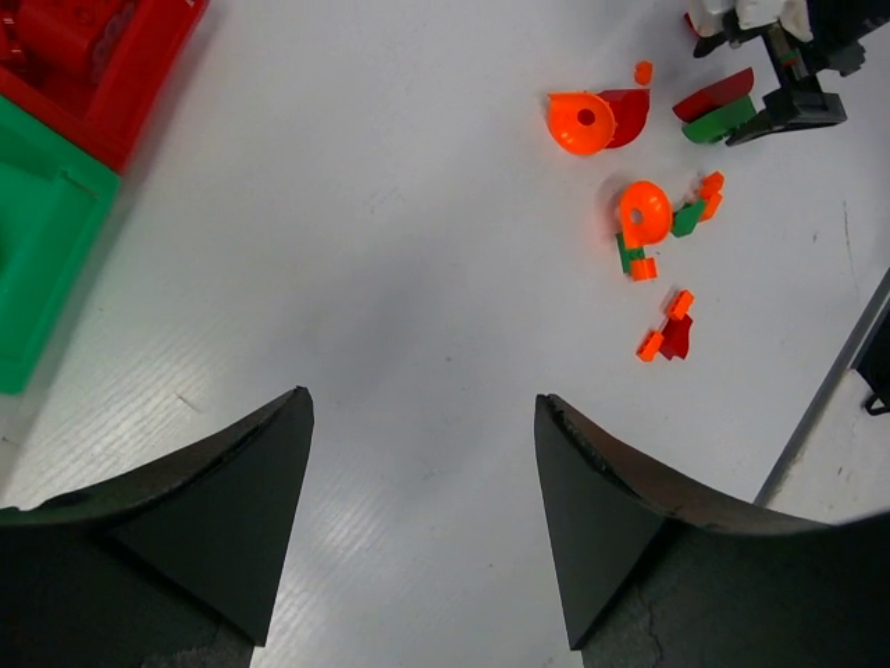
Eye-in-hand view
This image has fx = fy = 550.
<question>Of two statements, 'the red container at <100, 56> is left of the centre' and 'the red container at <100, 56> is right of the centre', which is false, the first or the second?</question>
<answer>the second</answer>
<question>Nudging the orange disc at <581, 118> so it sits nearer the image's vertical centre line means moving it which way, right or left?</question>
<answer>left</answer>
